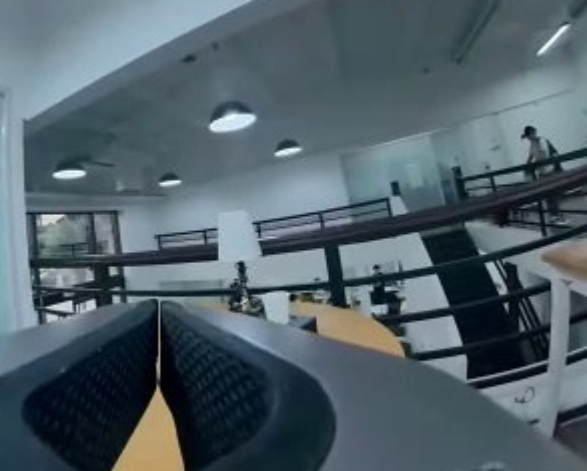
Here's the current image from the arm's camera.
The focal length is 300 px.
Along the viewing direction, how far away is pixel x=275, y=239? A rough figure will do.
Answer: 1.4 m
Which of pixel x=211, y=211 and pixel x=119, y=49 is at the front, depth-wise?
Answer: pixel x=119, y=49
How far away from the viewer does pixel x=115, y=41 sit? A rough figure will do.
Answer: 1.4 m
Which of pixel x=139, y=283 and pixel x=429, y=19 is at the greater distance from the camera?
Answer: pixel x=139, y=283
distance camera pixel x=39, y=41
A rough figure will do.
Answer: 1.5 m
